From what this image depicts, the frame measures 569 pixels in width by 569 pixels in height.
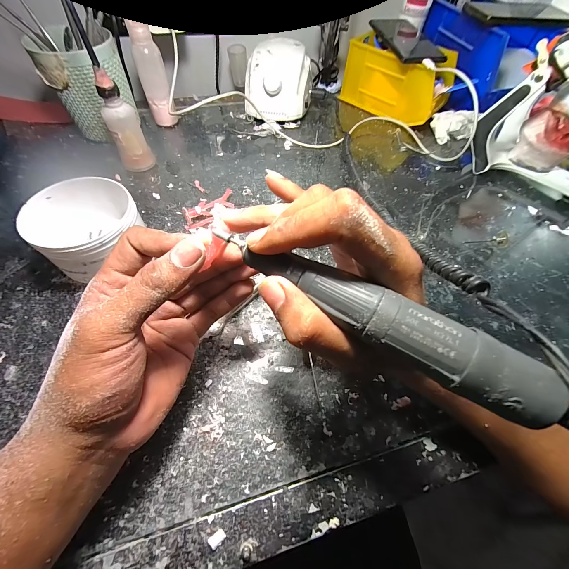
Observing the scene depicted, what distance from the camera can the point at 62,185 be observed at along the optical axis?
0.878 ft

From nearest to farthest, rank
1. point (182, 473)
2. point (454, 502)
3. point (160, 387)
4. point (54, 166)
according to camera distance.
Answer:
point (160, 387), point (182, 473), point (54, 166), point (454, 502)

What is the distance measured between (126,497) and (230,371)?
0.11 meters

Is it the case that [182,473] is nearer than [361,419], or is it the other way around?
[182,473]

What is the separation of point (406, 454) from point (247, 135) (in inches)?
18.16

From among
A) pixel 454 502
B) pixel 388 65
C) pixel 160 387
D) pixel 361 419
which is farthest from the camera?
pixel 454 502

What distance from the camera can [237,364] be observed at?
0.24 m

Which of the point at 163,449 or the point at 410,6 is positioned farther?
the point at 410,6

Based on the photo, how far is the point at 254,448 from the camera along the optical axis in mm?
203

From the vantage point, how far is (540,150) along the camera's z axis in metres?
0.36

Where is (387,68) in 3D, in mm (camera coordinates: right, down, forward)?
(168, -351, 426)

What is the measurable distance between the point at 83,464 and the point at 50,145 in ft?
1.50

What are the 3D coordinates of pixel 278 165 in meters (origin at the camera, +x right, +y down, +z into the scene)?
(-0.009, -0.177, 0.391)

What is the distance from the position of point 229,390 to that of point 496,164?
48.3 centimetres

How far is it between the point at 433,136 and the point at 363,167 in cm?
16.4

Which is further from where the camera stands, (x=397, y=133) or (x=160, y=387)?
(x=397, y=133)

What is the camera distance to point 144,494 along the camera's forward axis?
0.607 ft

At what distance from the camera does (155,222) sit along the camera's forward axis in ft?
1.04

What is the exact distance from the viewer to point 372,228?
107 mm

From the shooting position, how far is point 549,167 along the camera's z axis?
14.66 inches

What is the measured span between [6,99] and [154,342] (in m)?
0.51

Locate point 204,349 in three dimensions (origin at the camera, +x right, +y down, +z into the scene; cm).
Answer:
(-7.2, 5.9, 23.8)

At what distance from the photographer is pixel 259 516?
18.4 centimetres
